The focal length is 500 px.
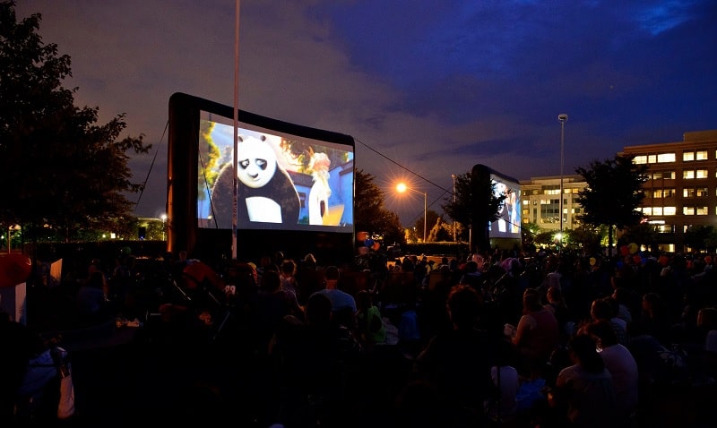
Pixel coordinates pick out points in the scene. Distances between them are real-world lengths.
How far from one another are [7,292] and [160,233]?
61188mm

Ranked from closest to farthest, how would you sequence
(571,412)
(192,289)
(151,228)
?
(571,412)
(192,289)
(151,228)

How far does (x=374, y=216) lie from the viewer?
1900 inches

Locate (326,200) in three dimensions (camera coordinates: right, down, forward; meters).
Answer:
(-1.49, -0.65, 23.50)

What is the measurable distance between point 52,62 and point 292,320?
8419 millimetres

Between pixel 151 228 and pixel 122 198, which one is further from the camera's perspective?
pixel 151 228

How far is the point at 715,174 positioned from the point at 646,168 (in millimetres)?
71040

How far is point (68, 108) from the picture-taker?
903cm

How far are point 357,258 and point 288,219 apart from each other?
391 centimetres

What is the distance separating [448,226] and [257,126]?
98.8 feet

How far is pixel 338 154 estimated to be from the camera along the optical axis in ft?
79.7

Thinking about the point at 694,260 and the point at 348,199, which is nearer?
the point at 694,260

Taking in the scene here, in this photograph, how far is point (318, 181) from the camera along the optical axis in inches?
907

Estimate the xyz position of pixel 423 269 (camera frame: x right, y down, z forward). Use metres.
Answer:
(1.81, 1.56, 13.95)

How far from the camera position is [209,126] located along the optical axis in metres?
18.2

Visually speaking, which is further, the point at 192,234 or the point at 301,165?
the point at 301,165

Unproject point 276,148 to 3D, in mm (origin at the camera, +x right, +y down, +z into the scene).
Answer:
(-3406, -2736, 20844)

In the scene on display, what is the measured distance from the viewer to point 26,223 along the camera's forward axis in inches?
398

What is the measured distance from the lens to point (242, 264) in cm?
980

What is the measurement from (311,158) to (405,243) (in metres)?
19.1

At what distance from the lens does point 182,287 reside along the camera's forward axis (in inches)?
363

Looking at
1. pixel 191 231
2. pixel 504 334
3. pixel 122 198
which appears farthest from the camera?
pixel 122 198

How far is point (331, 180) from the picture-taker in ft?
77.8
